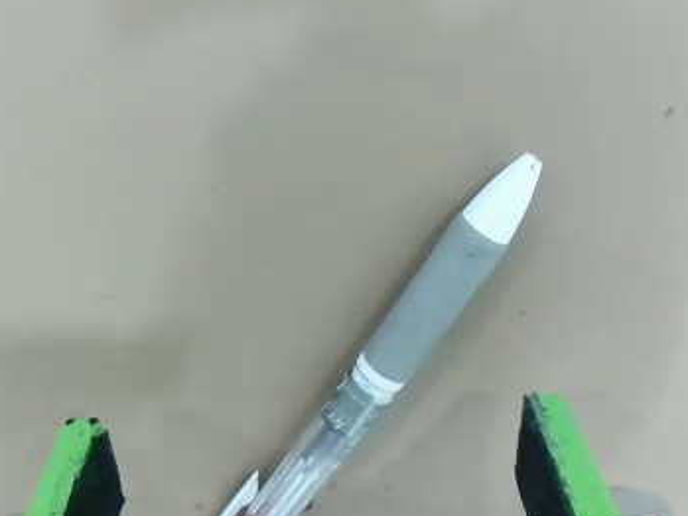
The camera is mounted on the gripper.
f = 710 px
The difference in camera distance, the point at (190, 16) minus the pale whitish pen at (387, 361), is -2.6 centimeters.
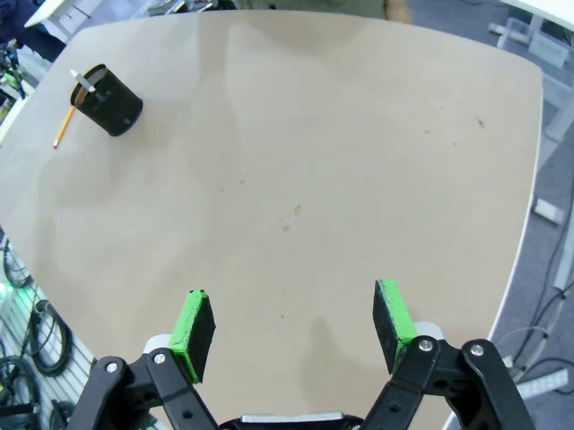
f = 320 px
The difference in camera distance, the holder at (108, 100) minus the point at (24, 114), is -27.9 centimeters.
